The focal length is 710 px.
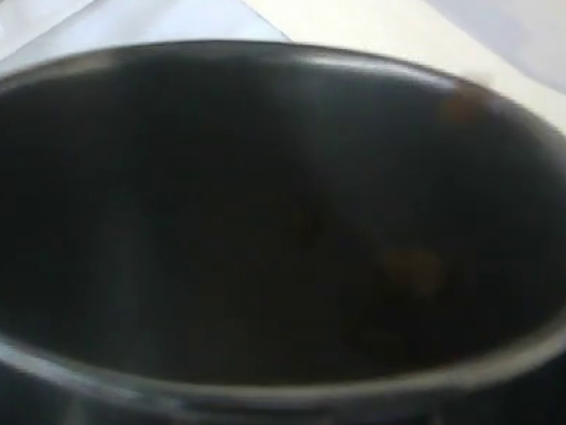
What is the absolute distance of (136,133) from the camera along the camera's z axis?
133 mm

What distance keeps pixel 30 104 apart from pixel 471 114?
0.248 ft

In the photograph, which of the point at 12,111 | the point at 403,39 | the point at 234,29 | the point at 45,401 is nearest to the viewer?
the point at 45,401

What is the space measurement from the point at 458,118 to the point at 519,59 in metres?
0.03

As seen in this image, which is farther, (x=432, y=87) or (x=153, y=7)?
(x=153, y=7)

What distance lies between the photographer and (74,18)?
729 mm

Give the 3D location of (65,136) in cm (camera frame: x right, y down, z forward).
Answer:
(-3.9, -1.4, 12.6)

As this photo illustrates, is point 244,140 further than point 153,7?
No

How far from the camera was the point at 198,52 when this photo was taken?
134 millimetres

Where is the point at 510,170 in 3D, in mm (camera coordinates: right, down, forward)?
(36, -7, 115)

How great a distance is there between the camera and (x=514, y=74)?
442mm

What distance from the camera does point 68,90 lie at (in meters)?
0.12

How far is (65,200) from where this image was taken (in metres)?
0.13

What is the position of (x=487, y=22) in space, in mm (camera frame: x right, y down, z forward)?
(41, -38, 140)

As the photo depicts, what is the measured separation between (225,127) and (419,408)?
0.08 metres

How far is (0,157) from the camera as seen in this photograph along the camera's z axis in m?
0.12

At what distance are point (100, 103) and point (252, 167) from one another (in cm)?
3.1

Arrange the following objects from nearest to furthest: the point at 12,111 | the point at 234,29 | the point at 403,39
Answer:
the point at 12,111
the point at 403,39
the point at 234,29

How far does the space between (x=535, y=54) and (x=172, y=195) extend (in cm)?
7.4

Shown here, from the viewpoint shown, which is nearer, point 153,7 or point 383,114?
point 383,114

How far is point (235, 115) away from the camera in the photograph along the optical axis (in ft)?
0.44

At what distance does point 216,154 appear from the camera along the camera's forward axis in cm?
13.6
